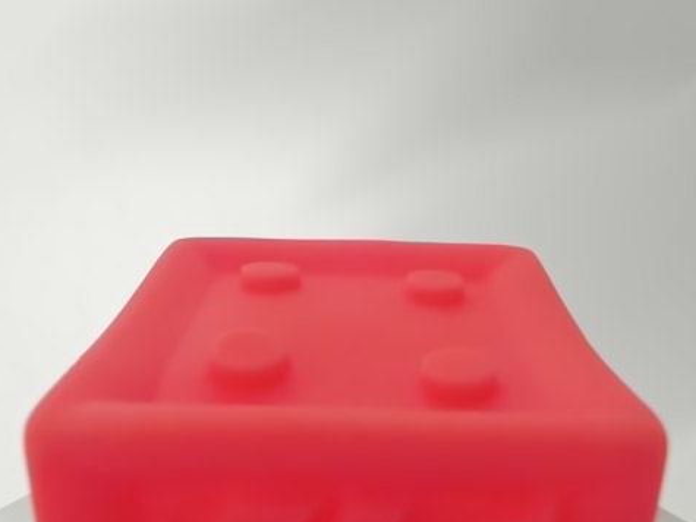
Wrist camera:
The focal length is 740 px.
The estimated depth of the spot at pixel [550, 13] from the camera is 0.231 m.
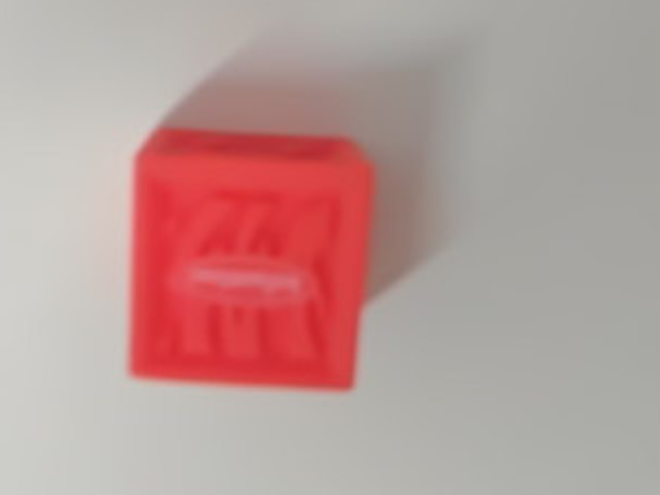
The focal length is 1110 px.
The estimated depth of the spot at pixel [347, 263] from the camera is 0.256 m.
